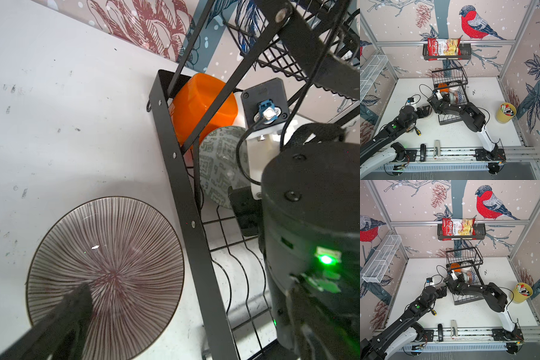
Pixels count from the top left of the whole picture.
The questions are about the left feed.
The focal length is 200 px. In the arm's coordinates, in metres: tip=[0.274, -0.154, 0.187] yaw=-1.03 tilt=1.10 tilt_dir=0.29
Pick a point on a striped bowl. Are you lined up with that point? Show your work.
Striped bowl: at (104, 274)
Going straight down, the gripper lands at: (126, 305)
Offset right in the picture ≈ -0.024 m
Offset up in the picture ≈ 0.024 m
Picture right, in the arm's axes = (cos(yaw), sin(yaw)) = (cos(-1.03), sin(-1.03)) = (0.515, -0.857)
Picture up, in the arm's axes = (-sin(yaw), cos(yaw)) = (0.857, 0.515)
Move = offset right × picture right + offset up × picture up = -0.024 × (0.515, -0.857) + 0.024 × (0.857, 0.515) = (0.008, 0.033) m
Goal = tip + move = (0.274, -0.154) + (0.008, 0.033) = (0.282, -0.121) m
Length of the move = √(0.008² + 0.033²) = 0.034 m
Lined up (within 0.02 m)? 0.034 ≥ 0.02, so no
